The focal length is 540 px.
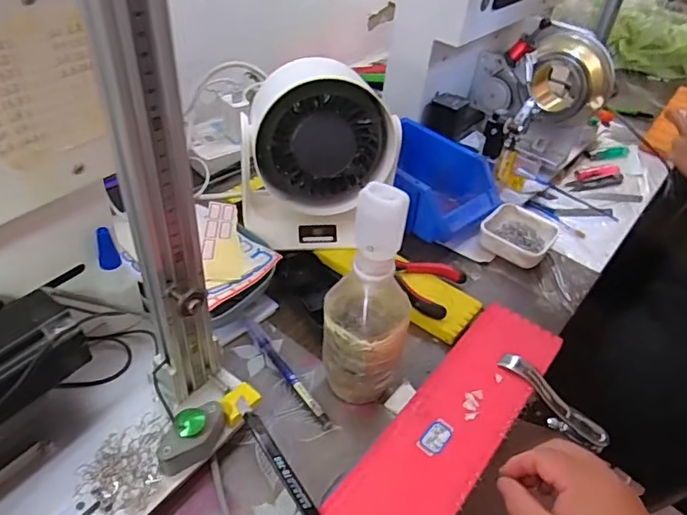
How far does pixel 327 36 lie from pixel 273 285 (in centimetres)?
56.8

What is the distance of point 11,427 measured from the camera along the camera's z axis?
427mm

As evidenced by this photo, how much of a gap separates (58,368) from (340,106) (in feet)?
1.17

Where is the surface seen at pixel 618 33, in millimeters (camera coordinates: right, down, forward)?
(581, -473, 1135)

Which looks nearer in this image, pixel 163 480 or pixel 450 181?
pixel 163 480

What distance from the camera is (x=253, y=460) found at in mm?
444

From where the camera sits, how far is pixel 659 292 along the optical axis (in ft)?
2.61

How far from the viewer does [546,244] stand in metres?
0.66

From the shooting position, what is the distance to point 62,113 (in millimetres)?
342

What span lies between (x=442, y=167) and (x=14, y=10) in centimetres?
53.5

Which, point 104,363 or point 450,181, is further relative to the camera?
point 450,181

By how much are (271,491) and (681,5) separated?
1673mm

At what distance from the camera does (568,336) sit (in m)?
0.80

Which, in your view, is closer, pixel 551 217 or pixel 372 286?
pixel 372 286

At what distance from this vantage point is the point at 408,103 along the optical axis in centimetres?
74.0

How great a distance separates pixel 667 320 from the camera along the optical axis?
27.65 inches

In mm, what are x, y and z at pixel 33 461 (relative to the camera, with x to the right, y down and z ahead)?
(-235, 155, 407)

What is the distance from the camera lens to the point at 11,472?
0.40 meters

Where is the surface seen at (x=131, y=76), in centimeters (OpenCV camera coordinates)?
(-10.9, -9.3, 27.6)

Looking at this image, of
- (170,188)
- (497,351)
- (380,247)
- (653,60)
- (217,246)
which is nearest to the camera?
(170,188)

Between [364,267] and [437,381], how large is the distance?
15.4 centimetres

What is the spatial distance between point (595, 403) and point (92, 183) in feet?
2.37

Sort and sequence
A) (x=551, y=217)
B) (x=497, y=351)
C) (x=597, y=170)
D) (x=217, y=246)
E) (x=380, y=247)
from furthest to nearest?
(x=597, y=170) → (x=551, y=217) → (x=217, y=246) → (x=497, y=351) → (x=380, y=247)
